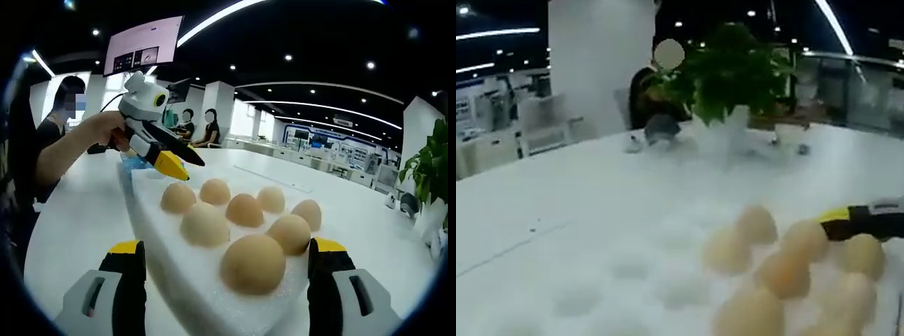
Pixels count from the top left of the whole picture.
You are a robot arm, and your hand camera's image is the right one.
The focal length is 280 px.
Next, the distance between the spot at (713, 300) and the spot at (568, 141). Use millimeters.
approximately 2767mm
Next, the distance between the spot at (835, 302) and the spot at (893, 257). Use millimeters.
approximately 113mm
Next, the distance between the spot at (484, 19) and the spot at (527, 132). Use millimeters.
approximately 2701mm
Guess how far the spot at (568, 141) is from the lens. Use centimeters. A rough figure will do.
approximately 267cm
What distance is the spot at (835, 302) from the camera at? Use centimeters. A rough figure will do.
approximately 14cm
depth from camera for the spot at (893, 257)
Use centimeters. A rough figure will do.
approximately 19cm
